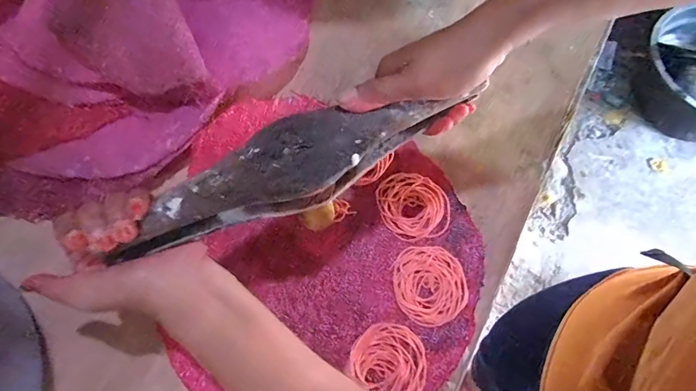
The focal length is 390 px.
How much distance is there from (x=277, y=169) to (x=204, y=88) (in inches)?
8.38

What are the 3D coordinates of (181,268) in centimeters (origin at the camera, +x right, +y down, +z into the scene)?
(-12.2, 5.4, 29.1)

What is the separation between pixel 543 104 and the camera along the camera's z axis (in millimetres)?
489

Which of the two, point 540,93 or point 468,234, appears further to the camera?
point 540,93

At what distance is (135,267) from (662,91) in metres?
1.714

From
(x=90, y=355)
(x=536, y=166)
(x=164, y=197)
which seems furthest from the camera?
(x=536, y=166)

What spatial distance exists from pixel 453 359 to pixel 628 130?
1516 mm

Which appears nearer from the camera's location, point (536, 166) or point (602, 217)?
point (536, 166)

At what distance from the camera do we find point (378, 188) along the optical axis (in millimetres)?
445

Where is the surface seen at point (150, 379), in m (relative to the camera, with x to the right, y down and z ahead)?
(-0.186, 0.174, 0.373)

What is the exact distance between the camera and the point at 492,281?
1.339 feet

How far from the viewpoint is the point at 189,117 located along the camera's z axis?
44.0 cm

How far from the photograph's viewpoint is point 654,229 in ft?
4.486

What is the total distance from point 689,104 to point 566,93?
122.0 cm

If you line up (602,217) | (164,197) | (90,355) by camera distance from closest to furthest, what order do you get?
(164,197), (90,355), (602,217)

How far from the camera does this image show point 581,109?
152.2cm

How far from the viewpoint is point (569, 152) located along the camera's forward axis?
1.480m

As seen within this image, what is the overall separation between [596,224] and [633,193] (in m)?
0.192

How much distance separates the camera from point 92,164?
429 mm

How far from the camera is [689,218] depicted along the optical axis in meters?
1.377

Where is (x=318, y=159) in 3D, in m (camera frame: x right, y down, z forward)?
(-0.021, -0.026, 0.284)

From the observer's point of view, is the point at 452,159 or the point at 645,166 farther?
the point at 645,166

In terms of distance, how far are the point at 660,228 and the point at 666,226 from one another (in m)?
0.021
